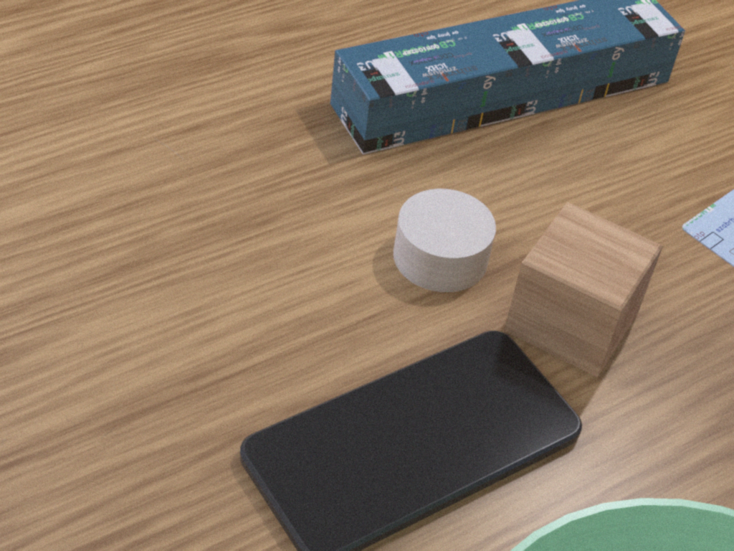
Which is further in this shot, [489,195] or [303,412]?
[489,195]

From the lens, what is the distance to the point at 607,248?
23.28 inches

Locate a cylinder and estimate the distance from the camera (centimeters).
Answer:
(444, 239), 62.1 centimeters

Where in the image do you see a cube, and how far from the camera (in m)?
(581,288), 0.573 m

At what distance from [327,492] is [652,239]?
241 millimetres

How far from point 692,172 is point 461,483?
10.28 inches

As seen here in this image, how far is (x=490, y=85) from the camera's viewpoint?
699 millimetres

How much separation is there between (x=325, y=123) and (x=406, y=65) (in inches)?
2.26

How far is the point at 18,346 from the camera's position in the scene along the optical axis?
58.4 cm

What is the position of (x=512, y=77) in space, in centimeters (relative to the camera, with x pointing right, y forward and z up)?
(8.0, 70.1, 10.9)

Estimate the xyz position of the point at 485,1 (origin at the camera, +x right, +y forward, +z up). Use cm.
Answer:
(7.5, 80.5, 17.3)

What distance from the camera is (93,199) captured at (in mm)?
653

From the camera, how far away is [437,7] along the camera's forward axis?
0.795 meters

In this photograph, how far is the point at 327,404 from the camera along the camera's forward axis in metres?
0.567

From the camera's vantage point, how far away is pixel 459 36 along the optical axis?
2.332 feet

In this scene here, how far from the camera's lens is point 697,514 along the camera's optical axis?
0.484 meters

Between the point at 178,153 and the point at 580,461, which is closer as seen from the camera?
the point at 580,461

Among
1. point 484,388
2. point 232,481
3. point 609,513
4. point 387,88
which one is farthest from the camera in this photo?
point 387,88

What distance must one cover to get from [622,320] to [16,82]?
0.360 m
